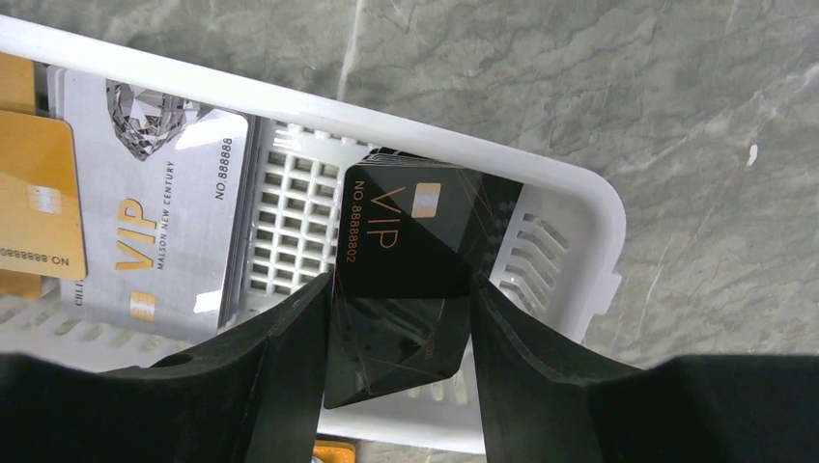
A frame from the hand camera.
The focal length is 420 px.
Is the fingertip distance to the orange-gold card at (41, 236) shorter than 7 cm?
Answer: No
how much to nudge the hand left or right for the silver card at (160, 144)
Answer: 7.4 cm left
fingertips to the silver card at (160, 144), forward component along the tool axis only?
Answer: 2.1 cm
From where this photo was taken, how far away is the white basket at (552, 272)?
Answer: 15.0 cm
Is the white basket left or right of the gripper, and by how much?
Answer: 5.4 cm right
